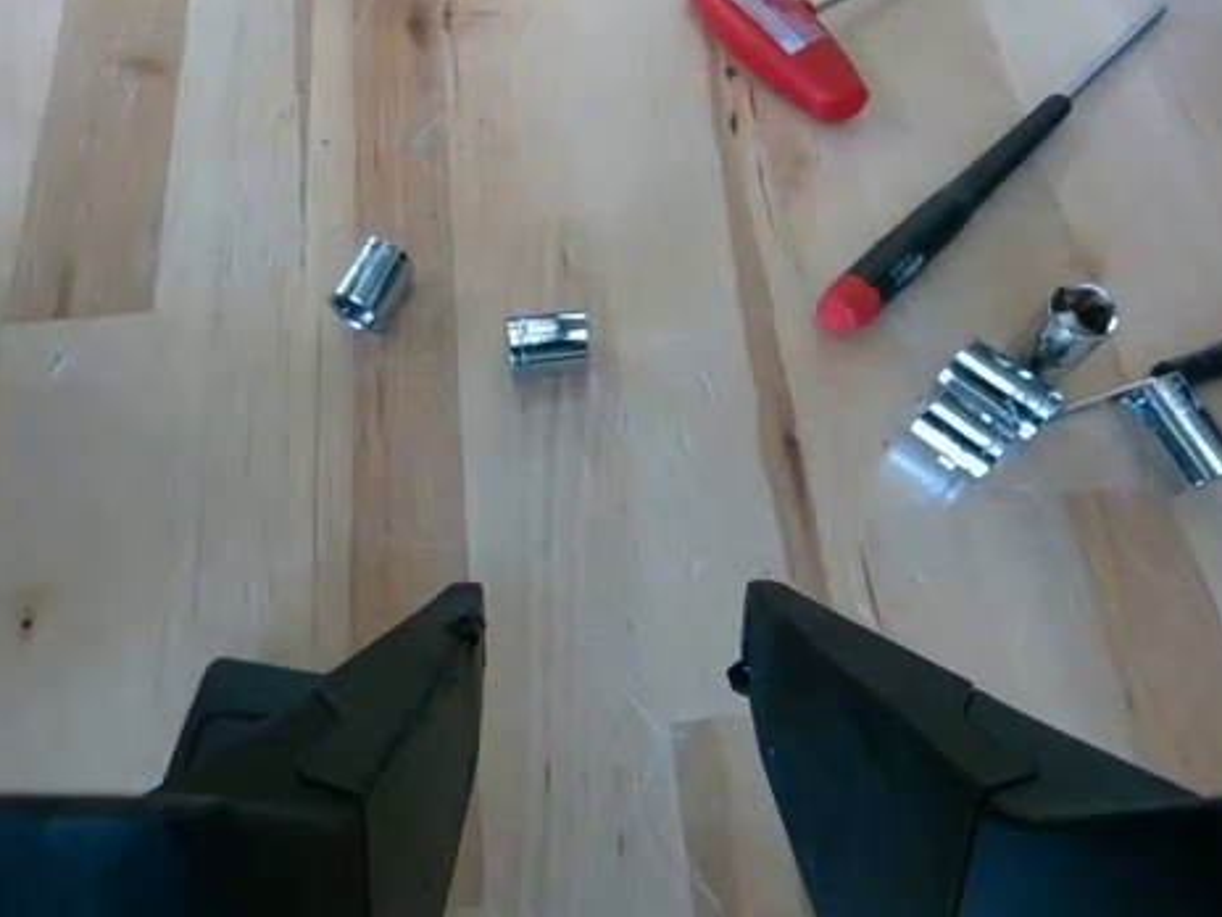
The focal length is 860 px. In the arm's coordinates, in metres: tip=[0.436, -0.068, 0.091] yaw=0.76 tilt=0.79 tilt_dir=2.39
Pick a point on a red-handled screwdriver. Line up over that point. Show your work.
Red-handled screwdriver: pixel (896, 259)
Where the gripper would land: (619, 734)
Gap right in the picture ≈ 0.078 m
Gap up in the picture ≈ 0.118 m
Picture right, in the arm's axes = (cos(yaw), sin(yaw)) = (cos(0.76), sin(0.76)) = (0.725, 0.689)
Picture up, in the arm's axes = (-sin(yaw), cos(yaw)) = (-0.689, 0.725)
Move = gap right × picture right + gap up × picture up = 0.078 × (0.725, 0.689) + 0.118 × (-0.689, 0.725) = (-0.025, 0.139) m
New position = tip + move = (0.436, -0.068) + (-0.025, 0.139) = (0.411, 0.071) m
Length of the move = √((-0.025)² + 0.139²) = 0.141 m
Already lined up (within 0.02 m)? 0.141 ≥ 0.02, so no
